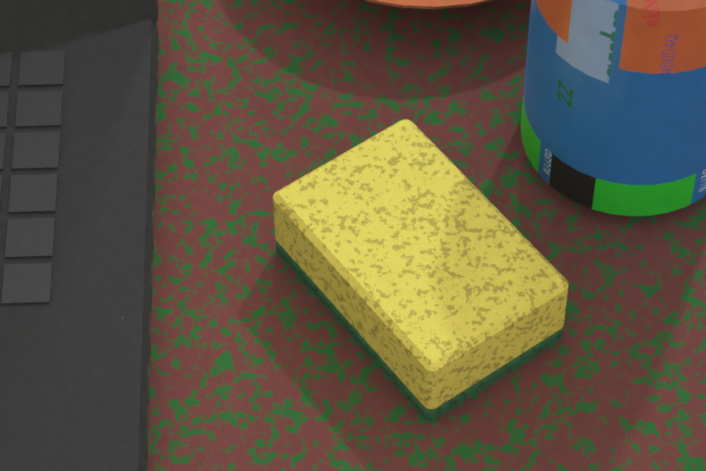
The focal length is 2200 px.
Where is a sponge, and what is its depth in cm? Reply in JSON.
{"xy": [419, 268], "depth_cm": 71.0}
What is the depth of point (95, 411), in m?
0.702
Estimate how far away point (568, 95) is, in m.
0.720
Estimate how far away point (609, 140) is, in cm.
72.6
